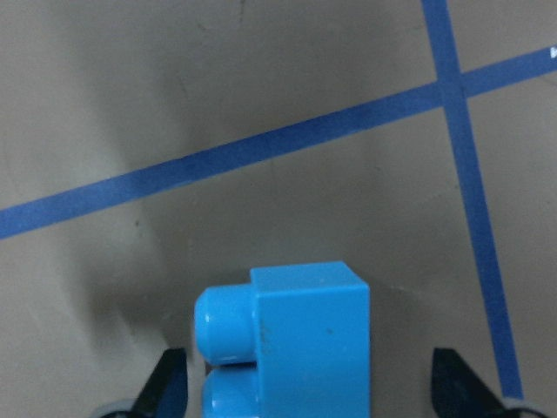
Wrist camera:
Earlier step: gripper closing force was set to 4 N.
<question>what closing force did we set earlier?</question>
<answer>The closing force was set to 4 N.</answer>
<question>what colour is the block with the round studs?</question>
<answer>bright blue</answer>
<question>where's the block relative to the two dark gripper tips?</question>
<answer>between them</answer>
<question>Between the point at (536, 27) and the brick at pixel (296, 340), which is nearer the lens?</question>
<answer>The brick at pixel (296, 340).</answer>
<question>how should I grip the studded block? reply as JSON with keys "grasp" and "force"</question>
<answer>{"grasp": "close evenly on opposite sides of the block", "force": "gentle but firm"}</answer>
